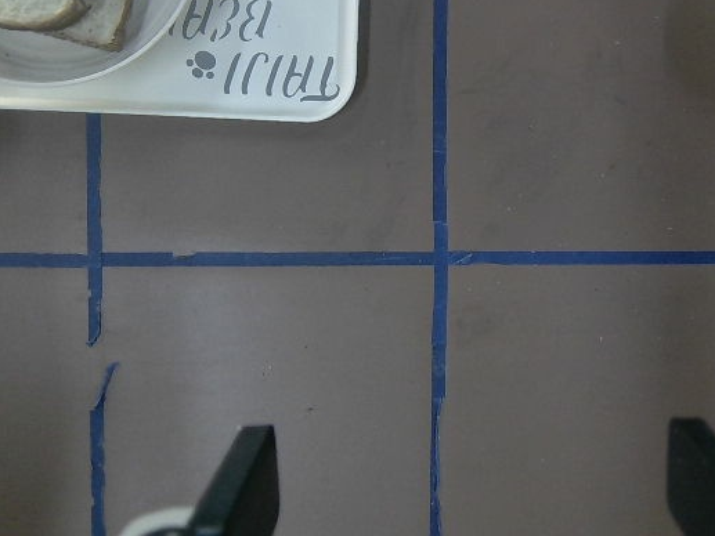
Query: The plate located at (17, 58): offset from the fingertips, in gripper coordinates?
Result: 0.294 metres to the left, 0.127 metres up, 0.302 metres forward.
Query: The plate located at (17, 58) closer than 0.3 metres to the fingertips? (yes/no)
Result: No.
